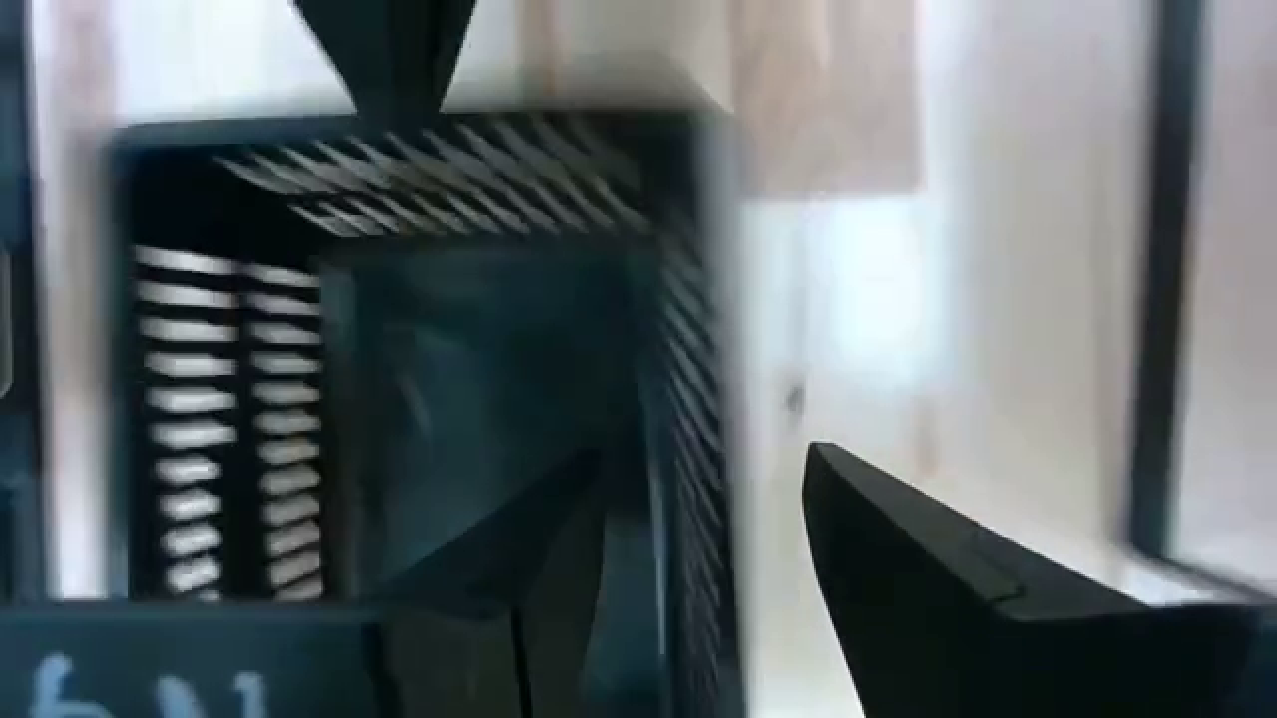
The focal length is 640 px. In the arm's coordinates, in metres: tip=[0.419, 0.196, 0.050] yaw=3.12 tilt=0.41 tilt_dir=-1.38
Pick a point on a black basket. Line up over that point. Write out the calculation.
Black basket: at (276, 210)
Spot straight below the gripper: (702, 442)
Error right in the picture ≈ -0.103 m
Error up in the picture ≈ 0.057 m
Picture right, in the arm's axes = (cos(yaw), sin(yaw)) = (cos(3.12), sin(3.12)) = (-1.000, 0.022)
Picture up, in the arm's axes = (-sin(yaw), cos(yaw)) = (-0.022, -1.000)
Move = error right × picture right + error up × picture up = -0.103 × (-1.000, 0.022) + 0.057 × (-0.022, -1.000) = (0.102, -0.059) m
New position = tip + move = (0.419, 0.196) + (0.102, -0.059) = (0.521, 0.137) m
Length of the move = √(0.102² + (-0.059)²) = 0.118 m
Lined up already (within 0.02 m)? 0.118 ≥ 0.02, so no
